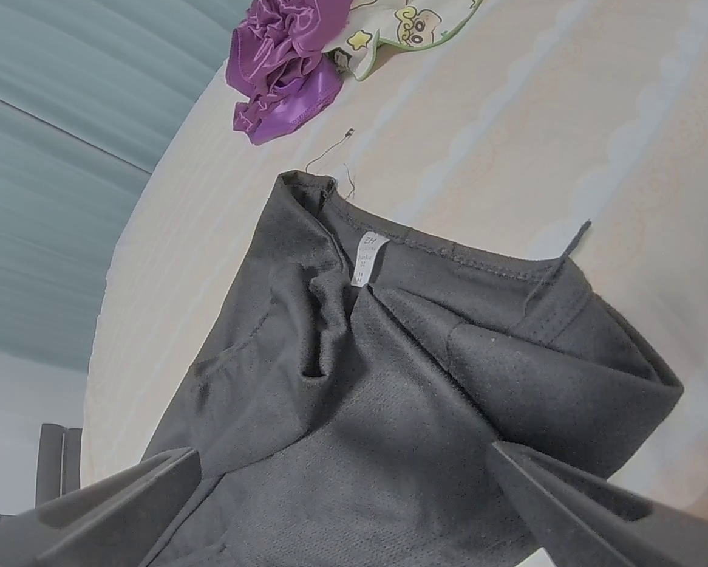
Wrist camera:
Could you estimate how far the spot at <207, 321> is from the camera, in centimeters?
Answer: ~27.9 cm.
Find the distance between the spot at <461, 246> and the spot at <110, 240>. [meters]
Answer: ~1.921 m.
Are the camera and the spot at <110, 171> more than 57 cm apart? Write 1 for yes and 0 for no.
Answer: 1
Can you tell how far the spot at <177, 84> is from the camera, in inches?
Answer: ~46.7 in.
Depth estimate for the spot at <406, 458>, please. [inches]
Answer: ~4.2 in.
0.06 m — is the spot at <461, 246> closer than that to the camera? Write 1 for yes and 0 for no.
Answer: 0
